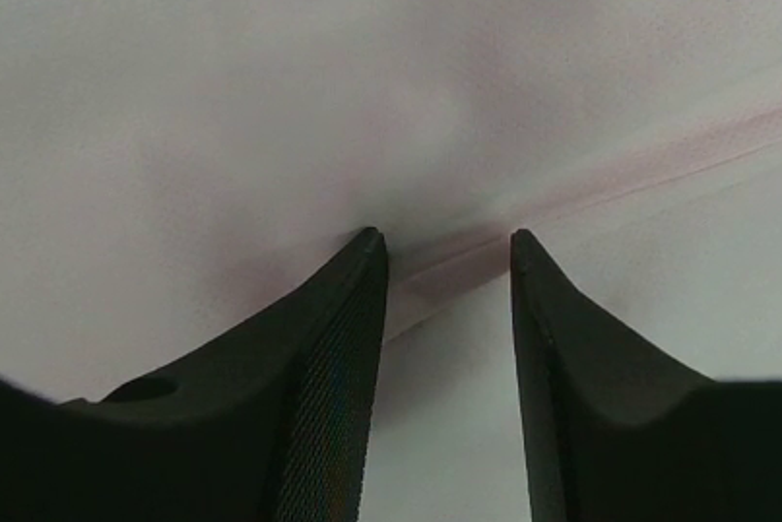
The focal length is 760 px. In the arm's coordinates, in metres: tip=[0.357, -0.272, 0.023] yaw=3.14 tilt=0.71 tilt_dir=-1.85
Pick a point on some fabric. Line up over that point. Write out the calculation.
Fabric: at (716, 14)
Where the gripper would land: (438, 240)
Error right in the picture ≈ 0.057 m
Error up in the picture ≈ 0.044 m
Picture right, in the arm's axes = (cos(yaw), sin(yaw)) = (cos(3.14), sin(3.14)) = (-1.000, 0.002)
Picture up, in the arm's axes = (-sin(yaw), cos(yaw)) = (-0.002, -1.000)
Move = error right × picture right + error up × picture up = 0.057 × (-1.000, 0.002) + 0.044 × (-0.002, -1.000) = (-0.057, -0.044) m
Goal = tip + move = (0.357, -0.272) + (-0.057, -0.044) = (0.300, -0.316) m
Length of the move = √((-0.057)² + (-0.044)²) = 0.072 m
Lined up to begin with (within 0.02 m)? 0.072 ≥ 0.02, so no
